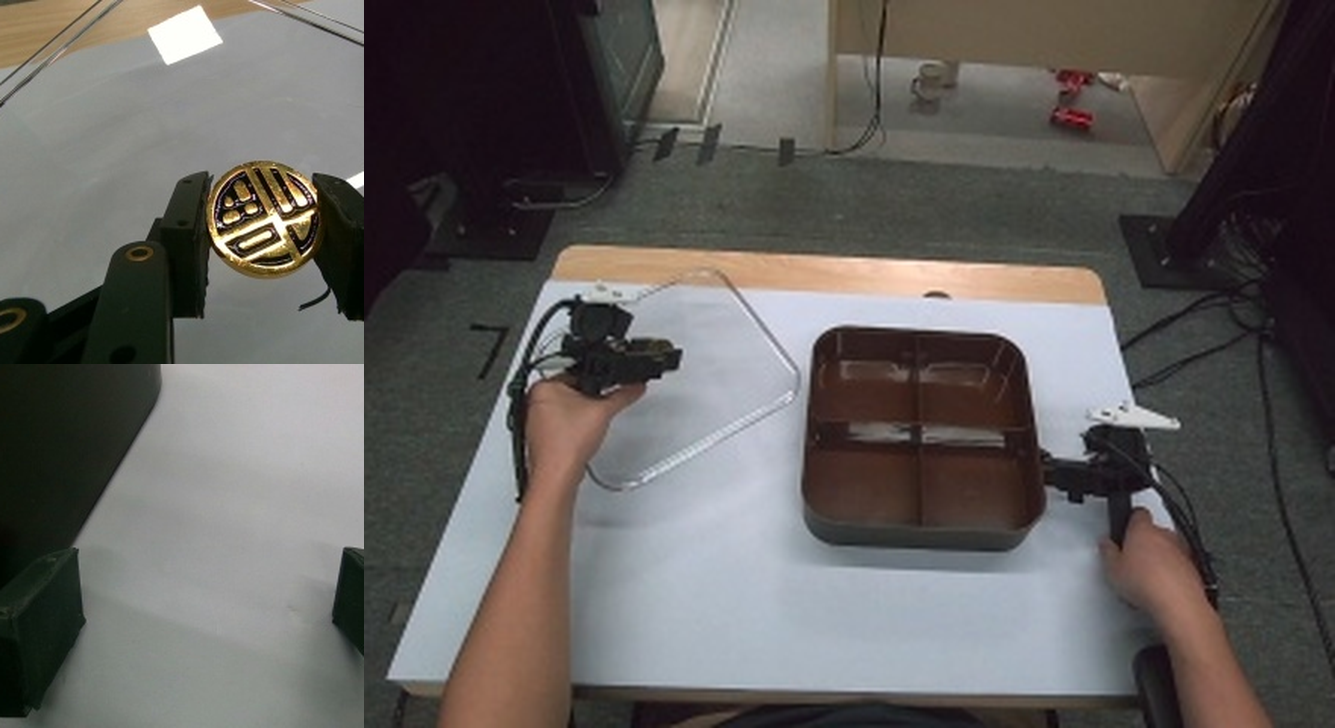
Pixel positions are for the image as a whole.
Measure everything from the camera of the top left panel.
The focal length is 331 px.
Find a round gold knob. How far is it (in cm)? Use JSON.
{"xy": [264, 219], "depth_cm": 9.1}
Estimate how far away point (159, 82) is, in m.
0.219
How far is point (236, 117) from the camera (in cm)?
21.3
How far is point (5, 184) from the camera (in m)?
0.176
